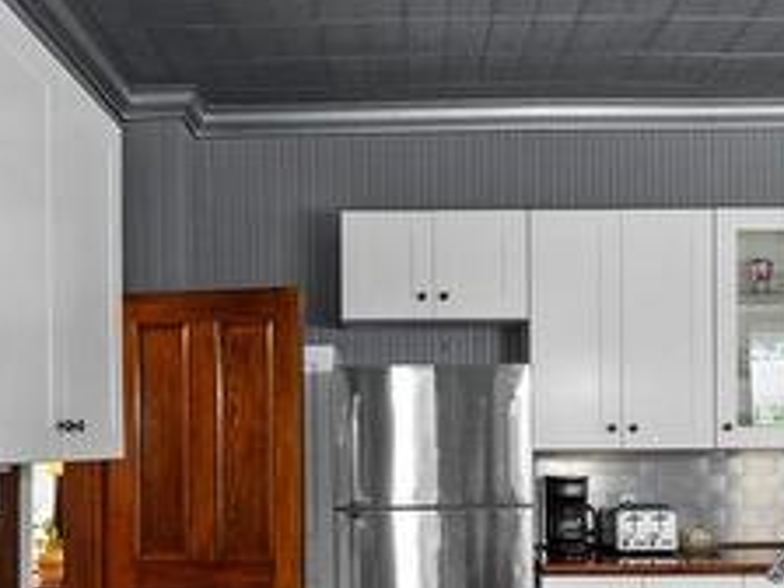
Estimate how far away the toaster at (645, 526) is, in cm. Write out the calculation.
Endpoints: (599, 530), (680, 530)
Real size ≈ 31.2 cm
Size in pixels = 680 - 599 = 81 px
Focal length ≈ 1060 px
Depth = focal length * real size / size in pixels = 1060 * 31.2 / 81 = 408.3 cm
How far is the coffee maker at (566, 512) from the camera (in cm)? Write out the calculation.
Endpoints: (566, 475), (571, 560)
Real size ≈ 33.2 cm
Size in pixels = sqrt((571 - 566)^2 + (560 - 475)^2) = 85 px
Depth = focal length * real size / size in pixels = 1060 * 33.2 / 85 = 414.0 cm
